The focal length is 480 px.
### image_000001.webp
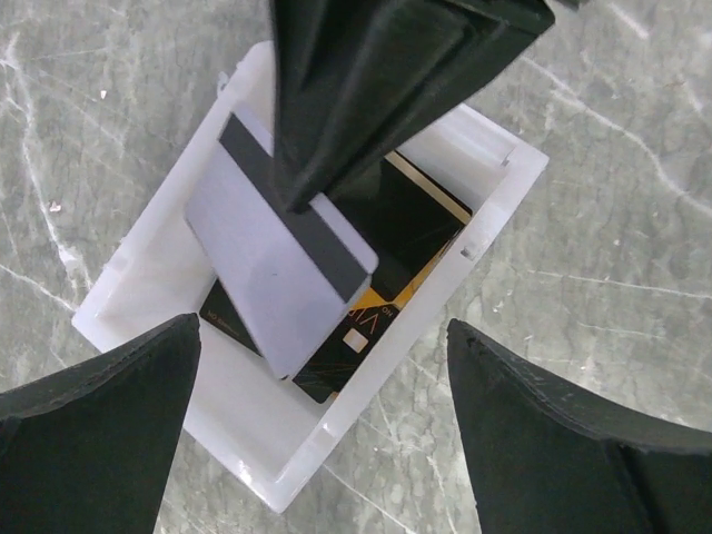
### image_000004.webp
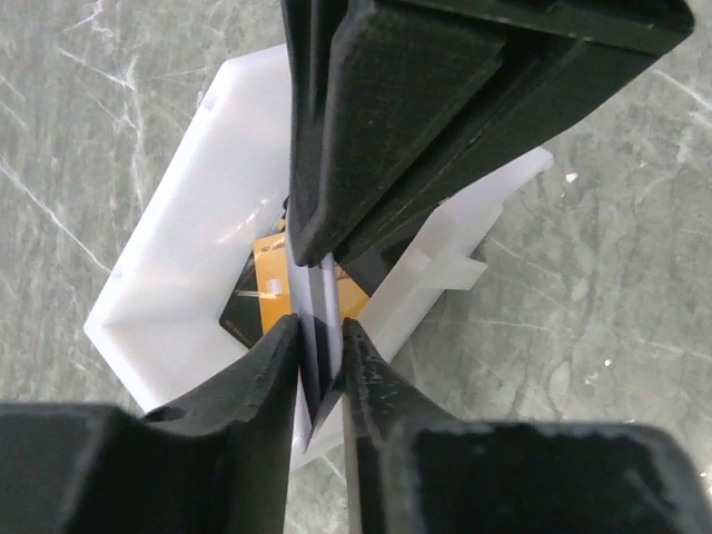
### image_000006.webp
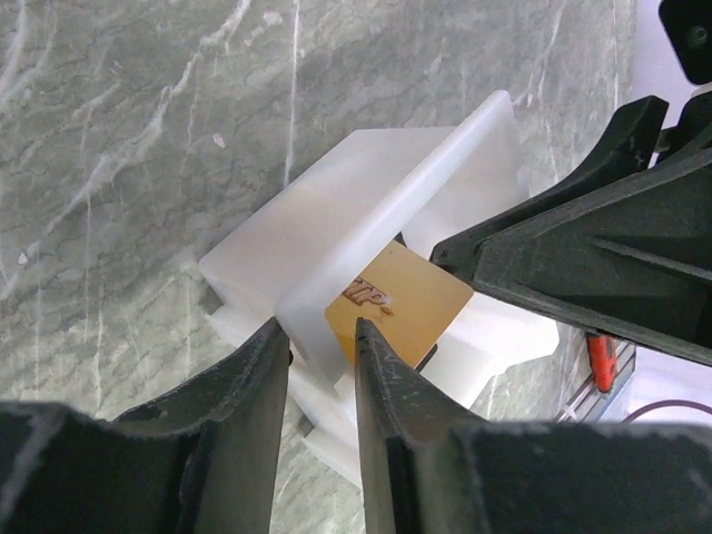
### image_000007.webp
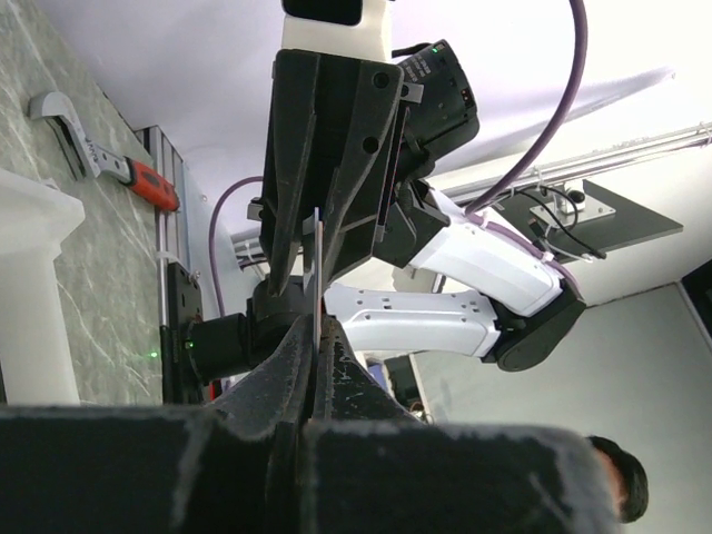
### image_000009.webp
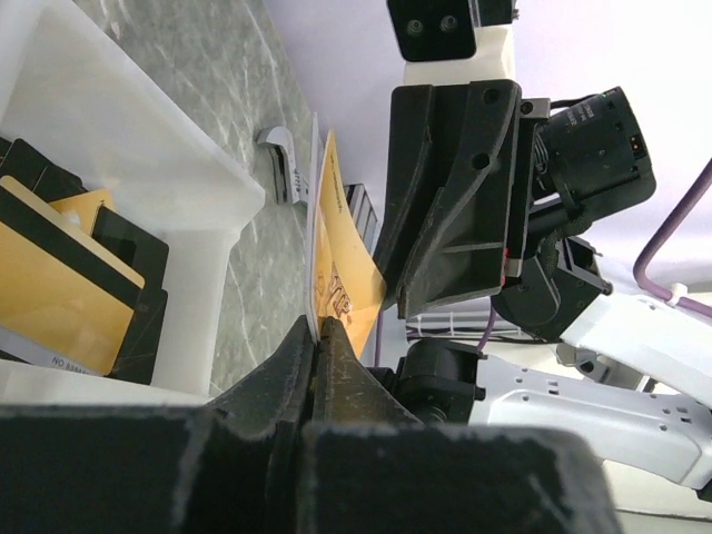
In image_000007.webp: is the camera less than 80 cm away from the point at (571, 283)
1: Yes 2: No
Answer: 1
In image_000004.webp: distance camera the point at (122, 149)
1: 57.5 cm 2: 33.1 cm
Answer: 2
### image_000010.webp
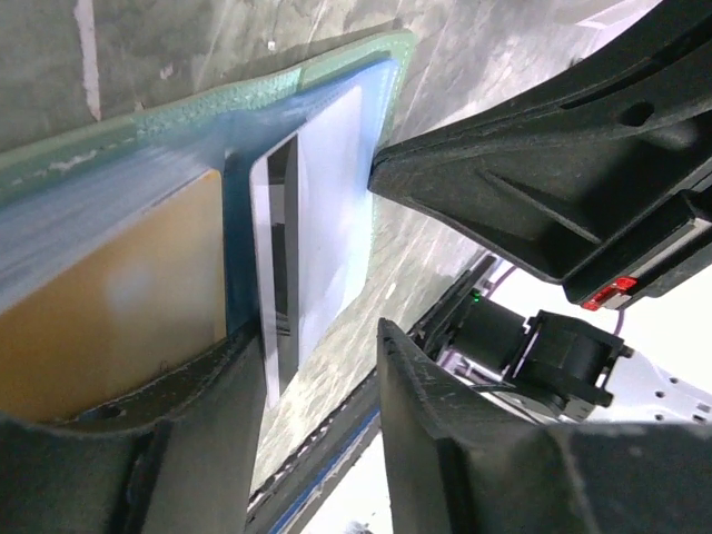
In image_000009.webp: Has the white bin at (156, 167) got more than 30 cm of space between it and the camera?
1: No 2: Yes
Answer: 1
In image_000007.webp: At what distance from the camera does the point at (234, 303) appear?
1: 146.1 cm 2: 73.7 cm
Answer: 2
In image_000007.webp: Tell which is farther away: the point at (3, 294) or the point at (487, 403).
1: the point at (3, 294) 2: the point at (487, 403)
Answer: 2
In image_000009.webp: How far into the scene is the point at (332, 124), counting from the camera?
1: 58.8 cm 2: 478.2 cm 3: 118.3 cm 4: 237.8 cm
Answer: 1
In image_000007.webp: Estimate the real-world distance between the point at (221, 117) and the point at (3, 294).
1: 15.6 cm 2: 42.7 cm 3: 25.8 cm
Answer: 2
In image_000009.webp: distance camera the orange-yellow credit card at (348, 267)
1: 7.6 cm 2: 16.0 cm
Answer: 2
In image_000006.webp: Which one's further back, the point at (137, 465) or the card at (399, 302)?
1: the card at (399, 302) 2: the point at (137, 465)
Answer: 1
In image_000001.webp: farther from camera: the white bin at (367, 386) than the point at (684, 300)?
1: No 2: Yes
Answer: 1
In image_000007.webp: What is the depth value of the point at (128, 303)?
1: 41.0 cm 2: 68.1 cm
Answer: 1
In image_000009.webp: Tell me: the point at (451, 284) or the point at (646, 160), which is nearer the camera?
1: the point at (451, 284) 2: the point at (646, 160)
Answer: 1
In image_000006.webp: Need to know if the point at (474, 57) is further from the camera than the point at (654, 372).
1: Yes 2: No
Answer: 2
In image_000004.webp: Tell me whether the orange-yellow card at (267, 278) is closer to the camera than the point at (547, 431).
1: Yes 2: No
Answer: 2
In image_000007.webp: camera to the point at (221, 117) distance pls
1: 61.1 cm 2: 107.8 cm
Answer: 1
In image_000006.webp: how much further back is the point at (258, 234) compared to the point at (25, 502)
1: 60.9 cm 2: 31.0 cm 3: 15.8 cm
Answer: 3
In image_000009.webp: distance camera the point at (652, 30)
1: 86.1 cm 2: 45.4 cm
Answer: 2
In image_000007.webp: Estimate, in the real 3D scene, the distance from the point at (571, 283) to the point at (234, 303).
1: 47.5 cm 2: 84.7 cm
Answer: 1
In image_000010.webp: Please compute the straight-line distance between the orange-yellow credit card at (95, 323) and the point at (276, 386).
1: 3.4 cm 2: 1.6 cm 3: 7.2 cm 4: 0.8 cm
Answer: 3
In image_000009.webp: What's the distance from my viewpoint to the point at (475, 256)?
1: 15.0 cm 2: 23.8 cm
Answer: 2
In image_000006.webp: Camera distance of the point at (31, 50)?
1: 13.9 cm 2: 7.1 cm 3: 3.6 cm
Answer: 1
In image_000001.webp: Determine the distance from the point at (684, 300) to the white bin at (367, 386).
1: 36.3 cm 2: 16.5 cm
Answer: 2
